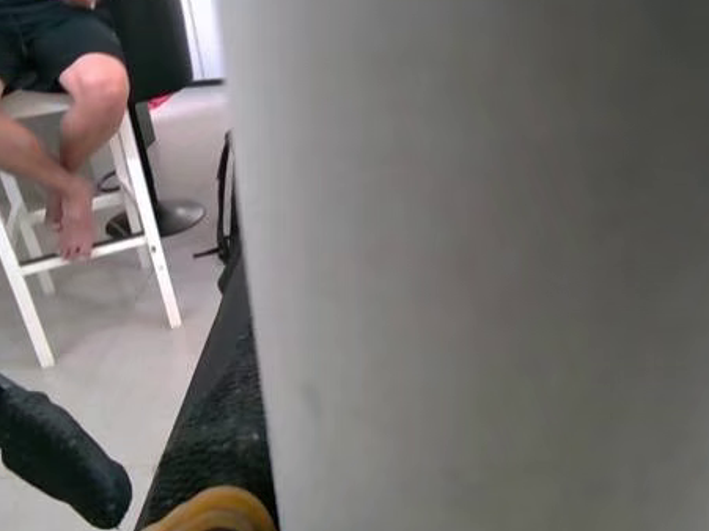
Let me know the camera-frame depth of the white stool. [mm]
about 1128 mm
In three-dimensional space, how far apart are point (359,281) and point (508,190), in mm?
about 14 mm
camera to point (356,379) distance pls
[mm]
about 54 mm
